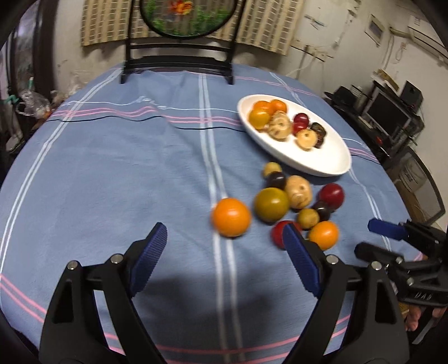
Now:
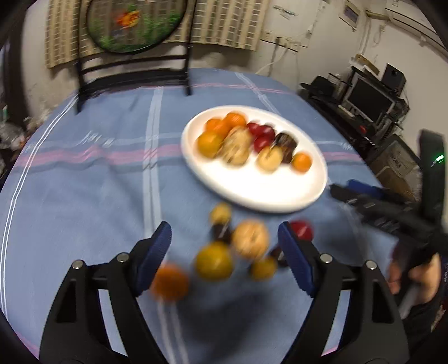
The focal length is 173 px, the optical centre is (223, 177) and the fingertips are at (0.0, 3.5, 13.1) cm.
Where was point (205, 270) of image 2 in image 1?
[266, 205]
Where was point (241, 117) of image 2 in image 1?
[284, 104]
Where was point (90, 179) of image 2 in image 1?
[146, 130]
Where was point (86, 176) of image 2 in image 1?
[141, 128]
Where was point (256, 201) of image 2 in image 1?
[300, 164]
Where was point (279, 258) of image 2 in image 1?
[319, 210]
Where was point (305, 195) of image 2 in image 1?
[335, 168]
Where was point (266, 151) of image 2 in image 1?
[303, 132]
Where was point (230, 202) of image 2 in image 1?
[280, 161]
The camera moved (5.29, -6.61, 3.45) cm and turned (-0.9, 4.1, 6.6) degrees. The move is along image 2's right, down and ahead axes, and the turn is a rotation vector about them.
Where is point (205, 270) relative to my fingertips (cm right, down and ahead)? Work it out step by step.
Match in image 1: (266, 205)
Lens distortion: too large to triangulate
Depth ≈ 14.0 cm
Right of the camera ≈ -1.7 cm
Down from the camera ≈ 8.5 cm
Offset = (right, down, depth) - fingertips = (-1.7, 8.5, 14.0) - (0.0, 3.5, 13.1) = (-1.7, 5.0, 0.9) cm
Between the fingers? no
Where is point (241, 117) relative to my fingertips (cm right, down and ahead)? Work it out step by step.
Match in image 1: (284, 104)
Lens distortion: too large to triangulate
Depth ≈ 30.8 cm
Right of the camera ≈ 3.4 cm
Down from the camera ≈ -11.3 cm
Offset = (right, down, depth) - fingertips = (3.4, -11.3, 30.8) - (0.0, 3.5, 13.1) = (3.4, -14.8, 17.7) cm
Between the fingers? no
